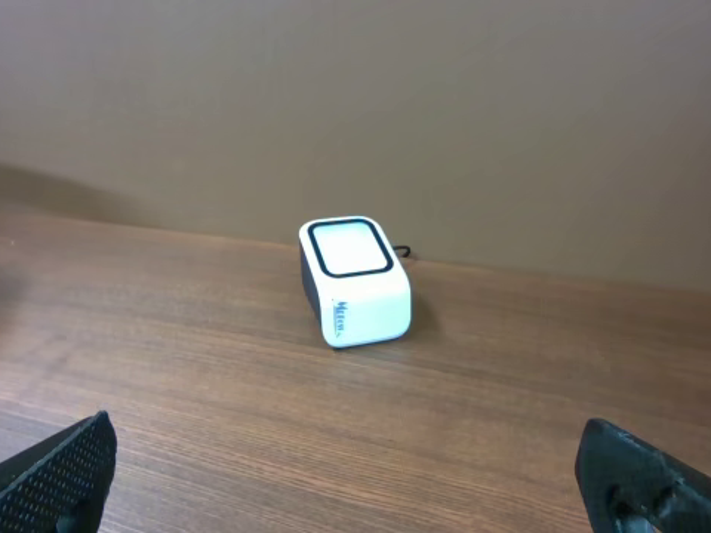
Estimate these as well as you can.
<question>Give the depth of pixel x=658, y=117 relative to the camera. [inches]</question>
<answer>19.9</answer>
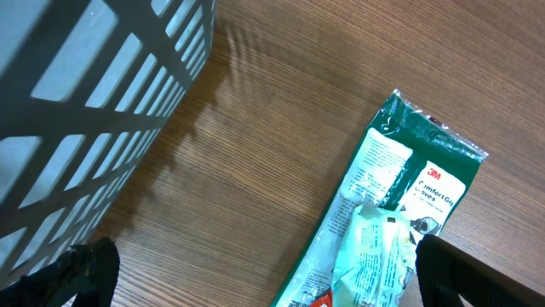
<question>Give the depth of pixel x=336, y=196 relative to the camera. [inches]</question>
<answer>11.2</answer>
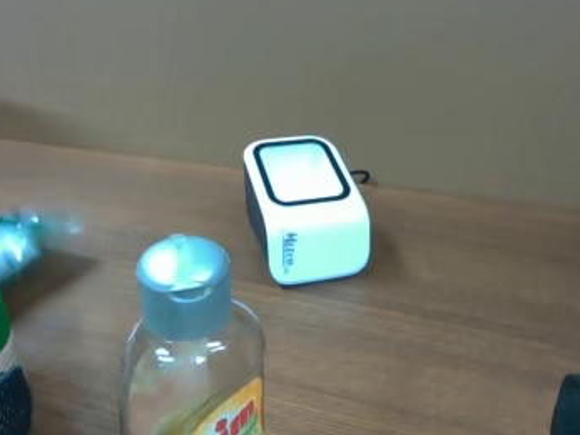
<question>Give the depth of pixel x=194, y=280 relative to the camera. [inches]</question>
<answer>6.9</answer>
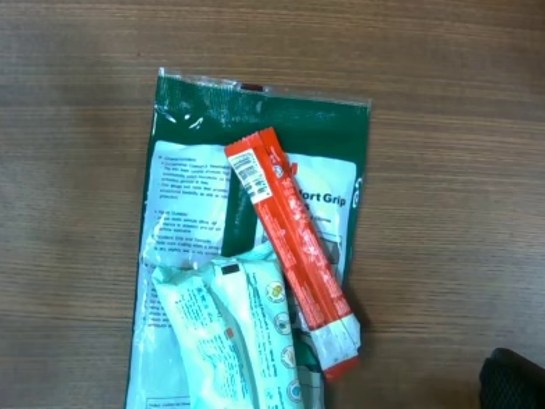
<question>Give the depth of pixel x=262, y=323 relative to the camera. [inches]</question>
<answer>10.2</answer>
